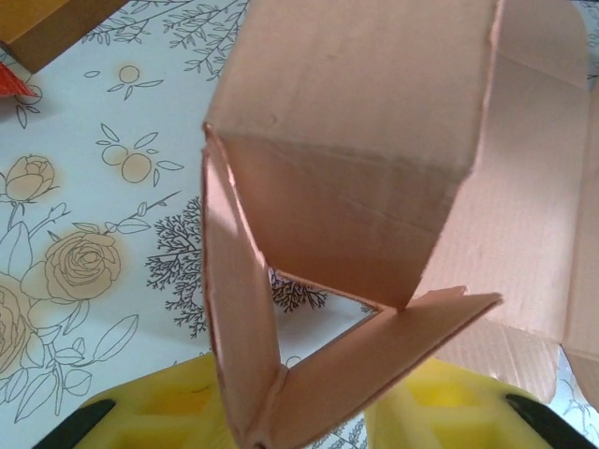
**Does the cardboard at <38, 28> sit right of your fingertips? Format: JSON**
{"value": false}

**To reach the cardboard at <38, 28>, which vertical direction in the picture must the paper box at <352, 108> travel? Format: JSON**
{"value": "up"}

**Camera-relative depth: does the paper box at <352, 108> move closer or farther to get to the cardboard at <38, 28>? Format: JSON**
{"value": "farther"}

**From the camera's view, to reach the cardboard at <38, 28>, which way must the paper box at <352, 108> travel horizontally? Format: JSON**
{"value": "left"}

